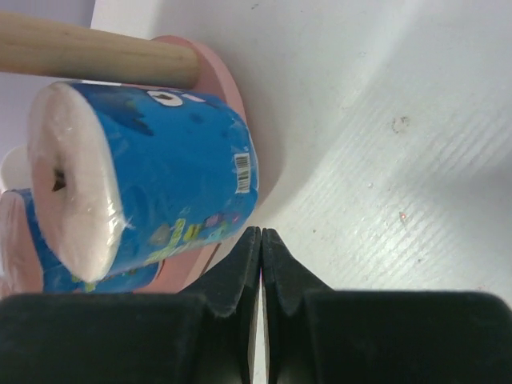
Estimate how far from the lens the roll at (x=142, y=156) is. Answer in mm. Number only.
168
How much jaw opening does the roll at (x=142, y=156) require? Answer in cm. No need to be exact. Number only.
10
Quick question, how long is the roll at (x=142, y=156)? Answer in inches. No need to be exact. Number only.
5
